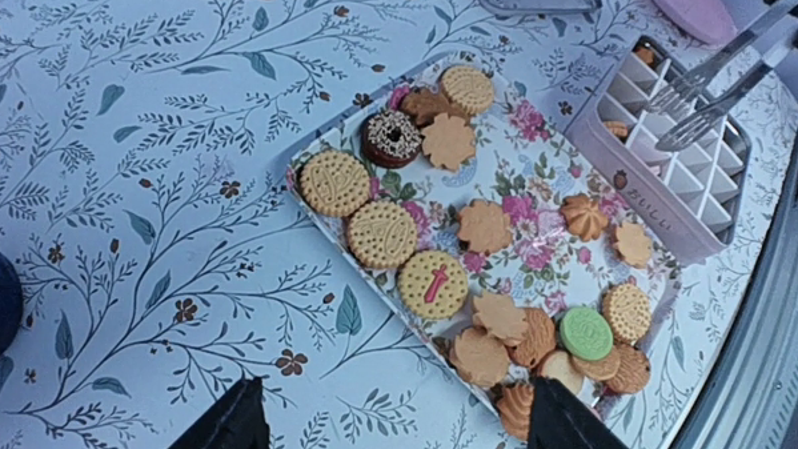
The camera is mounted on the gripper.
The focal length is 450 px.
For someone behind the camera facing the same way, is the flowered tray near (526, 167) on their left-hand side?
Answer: No
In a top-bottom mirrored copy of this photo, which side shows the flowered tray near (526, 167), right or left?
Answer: Right
